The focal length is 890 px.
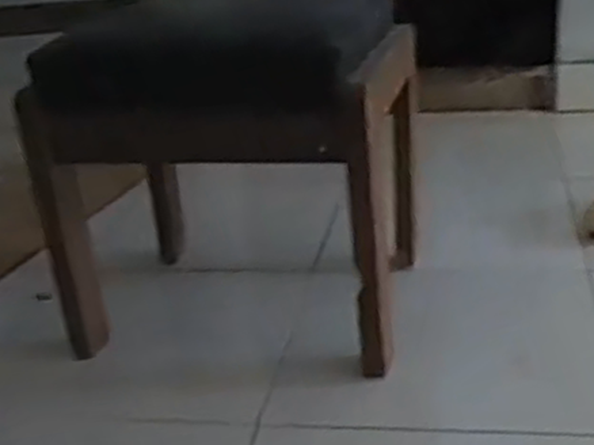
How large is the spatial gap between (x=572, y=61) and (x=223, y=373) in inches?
51.00

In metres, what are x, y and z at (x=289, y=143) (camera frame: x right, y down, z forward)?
(-0.008, -0.086, 0.974)

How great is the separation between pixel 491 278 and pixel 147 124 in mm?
551

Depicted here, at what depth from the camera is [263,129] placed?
0.986 metres

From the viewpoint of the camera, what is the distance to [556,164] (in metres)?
1.761

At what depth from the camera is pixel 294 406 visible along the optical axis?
1010 mm

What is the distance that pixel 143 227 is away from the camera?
1.396 meters

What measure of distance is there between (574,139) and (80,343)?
1.252m

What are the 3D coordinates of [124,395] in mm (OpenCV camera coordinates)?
(-209, 209, 1082)

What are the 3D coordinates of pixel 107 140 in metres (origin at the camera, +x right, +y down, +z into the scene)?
(-0.222, -0.096, 1.053)

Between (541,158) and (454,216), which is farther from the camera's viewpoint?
(541,158)

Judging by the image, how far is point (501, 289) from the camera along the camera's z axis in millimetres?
1246

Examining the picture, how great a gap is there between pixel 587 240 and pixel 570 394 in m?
0.430

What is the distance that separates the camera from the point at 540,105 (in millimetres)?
2061

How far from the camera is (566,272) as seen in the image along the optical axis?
128.3 centimetres

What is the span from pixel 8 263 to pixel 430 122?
39.34 inches

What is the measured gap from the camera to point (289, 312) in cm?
122.3

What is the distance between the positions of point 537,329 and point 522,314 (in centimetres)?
4.3

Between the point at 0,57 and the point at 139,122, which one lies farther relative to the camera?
the point at 0,57

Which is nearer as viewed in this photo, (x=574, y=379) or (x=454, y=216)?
(x=574, y=379)

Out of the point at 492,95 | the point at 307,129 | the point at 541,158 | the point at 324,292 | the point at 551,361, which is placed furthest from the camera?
the point at 492,95

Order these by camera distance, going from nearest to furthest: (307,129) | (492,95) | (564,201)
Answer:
(307,129) < (564,201) < (492,95)

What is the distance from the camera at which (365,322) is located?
101.1cm
